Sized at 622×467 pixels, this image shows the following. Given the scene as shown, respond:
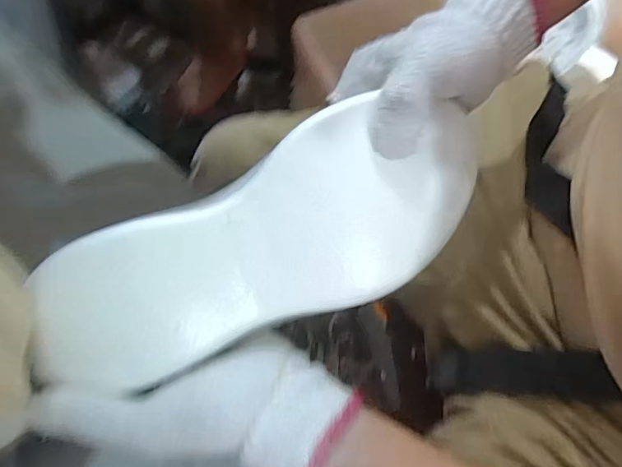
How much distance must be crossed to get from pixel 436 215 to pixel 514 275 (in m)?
0.112

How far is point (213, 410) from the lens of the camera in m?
0.249

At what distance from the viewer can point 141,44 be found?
4.623 feet

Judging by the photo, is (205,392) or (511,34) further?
(511,34)

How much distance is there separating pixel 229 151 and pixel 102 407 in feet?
0.960

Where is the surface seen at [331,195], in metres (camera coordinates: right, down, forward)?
(0.012, -0.023, 0.271)

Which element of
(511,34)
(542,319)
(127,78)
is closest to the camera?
(511,34)

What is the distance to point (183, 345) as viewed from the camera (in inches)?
10.34

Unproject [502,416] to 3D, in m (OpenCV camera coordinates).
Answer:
(0.135, 0.129, 0.325)

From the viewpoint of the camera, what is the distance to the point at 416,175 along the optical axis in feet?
0.921

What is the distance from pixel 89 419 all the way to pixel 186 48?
1199 millimetres

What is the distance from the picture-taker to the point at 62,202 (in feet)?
1.686

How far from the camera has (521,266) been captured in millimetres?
351

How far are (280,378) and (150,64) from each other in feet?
3.855

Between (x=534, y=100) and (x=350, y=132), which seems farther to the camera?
(x=534, y=100)

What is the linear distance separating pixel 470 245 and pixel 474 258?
1.2 cm

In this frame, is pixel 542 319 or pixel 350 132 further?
pixel 542 319

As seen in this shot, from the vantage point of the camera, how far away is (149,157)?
0.491 m

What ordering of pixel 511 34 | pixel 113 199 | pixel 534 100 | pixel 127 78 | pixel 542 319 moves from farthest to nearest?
pixel 127 78 > pixel 113 199 > pixel 534 100 > pixel 542 319 > pixel 511 34

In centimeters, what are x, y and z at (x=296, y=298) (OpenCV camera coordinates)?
(-0.8, 3.9, 27.1)

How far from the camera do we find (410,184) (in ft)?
0.920

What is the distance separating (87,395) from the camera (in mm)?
249

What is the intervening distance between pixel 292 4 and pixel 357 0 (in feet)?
2.120
